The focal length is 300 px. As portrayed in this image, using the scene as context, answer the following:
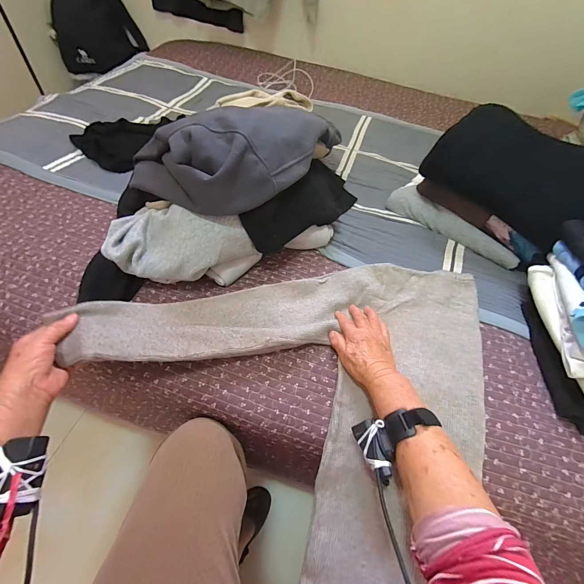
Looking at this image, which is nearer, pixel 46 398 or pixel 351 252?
pixel 46 398

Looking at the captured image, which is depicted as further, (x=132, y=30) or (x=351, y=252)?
(x=132, y=30)

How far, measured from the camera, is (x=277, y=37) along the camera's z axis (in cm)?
130.4

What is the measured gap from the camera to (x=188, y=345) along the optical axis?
45.4 cm

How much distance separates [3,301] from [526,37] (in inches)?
75.29

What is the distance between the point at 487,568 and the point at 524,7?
1.770 m

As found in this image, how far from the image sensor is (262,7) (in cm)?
120.5

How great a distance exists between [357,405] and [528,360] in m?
0.321

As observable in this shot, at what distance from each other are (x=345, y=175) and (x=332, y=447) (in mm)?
732

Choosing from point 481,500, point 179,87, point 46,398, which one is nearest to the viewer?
point 481,500

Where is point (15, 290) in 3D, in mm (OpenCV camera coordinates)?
(-491, -3, 528)

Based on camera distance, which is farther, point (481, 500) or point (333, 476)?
point (333, 476)

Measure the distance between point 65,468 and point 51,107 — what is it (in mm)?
1055

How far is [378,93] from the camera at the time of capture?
1.204m

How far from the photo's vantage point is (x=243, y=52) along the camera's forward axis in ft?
4.429

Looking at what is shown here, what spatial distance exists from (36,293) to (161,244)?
0.246 meters

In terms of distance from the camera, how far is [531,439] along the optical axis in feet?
1.420

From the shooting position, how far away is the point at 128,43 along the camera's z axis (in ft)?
4.850

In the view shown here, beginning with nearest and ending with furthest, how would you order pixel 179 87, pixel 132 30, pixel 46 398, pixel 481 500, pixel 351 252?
pixel 481 500
pixel 46 398
pixel 351 252
pixel 179 87
pixel 132 30

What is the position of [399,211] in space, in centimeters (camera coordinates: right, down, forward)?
(28.0, -21.1, 77.4)

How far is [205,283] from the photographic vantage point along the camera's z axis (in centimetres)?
57.2

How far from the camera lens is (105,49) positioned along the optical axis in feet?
4.748

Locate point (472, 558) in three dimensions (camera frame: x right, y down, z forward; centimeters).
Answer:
(15.6, 23.0, 25.6)
